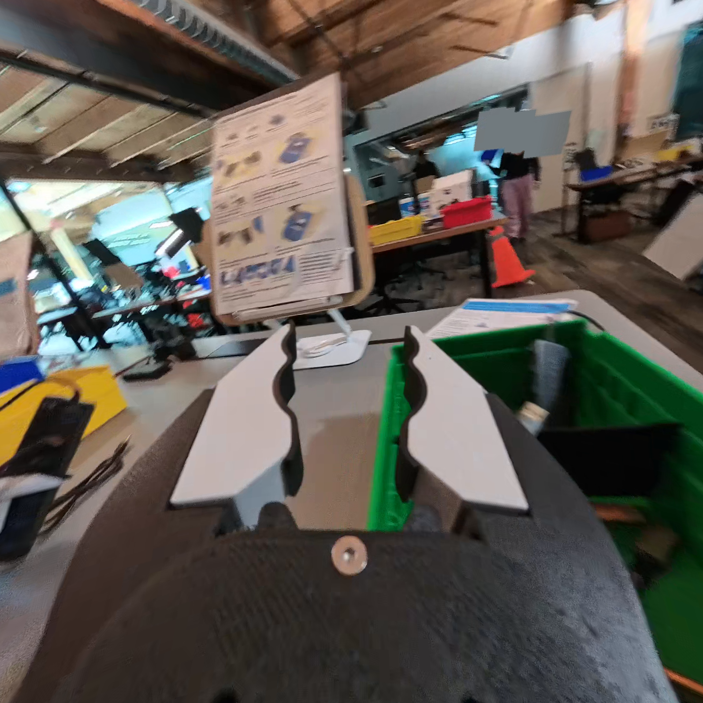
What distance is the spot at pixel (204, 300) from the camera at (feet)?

~7.9 ft

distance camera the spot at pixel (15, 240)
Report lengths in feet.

~3.6 ft

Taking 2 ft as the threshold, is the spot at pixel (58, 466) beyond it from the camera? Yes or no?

no

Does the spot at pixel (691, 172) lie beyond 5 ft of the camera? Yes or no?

yes

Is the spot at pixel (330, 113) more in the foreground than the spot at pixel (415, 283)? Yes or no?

yes

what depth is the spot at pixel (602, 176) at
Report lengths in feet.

~11.0 ft

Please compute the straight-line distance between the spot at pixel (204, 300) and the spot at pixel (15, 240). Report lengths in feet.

~4.3 ft

